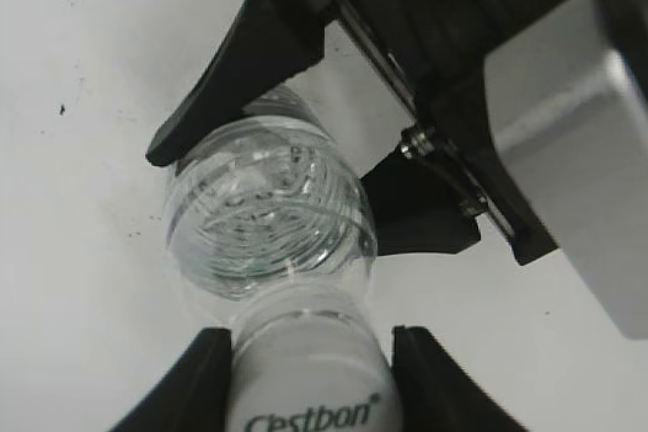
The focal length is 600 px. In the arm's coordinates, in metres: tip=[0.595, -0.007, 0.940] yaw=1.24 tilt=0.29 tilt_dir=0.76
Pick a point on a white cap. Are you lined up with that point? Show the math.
White cap: pixel (312, 424)
Where the gripper would land: (315, 379)
Offset right in the picture ≈ -0.005 m
Offset up in the picture ≈ 0.007 m (as if seen from straight overhead; perspective puts the point's pixel below the landing spot)
Picture right, in the arm's axes = (cos(yaw), sin(yaw)) = (cos(1.24), sin(1.24)) = (0.325, 0.946)
Picture up, in the arm's axes = (-sin(yaw), cos(yaw)) = (-0.946, 0.325)
Move = offset right · picture right + offset up · picture up = -0.005 · (0.325, 0.946) + 0.007 · (-0.946, 0.325) = (-0.008, -0.002) m
Goal = tip + move = (0.595, -0.007) + (-0.008, -0.002) = (0.587, -0.009) m
Distance to move = √((-0.008)² + (-0.002)²) = 0.008 m
Lined up (within 0.02 m)? 0.008 < 0.02, so yes
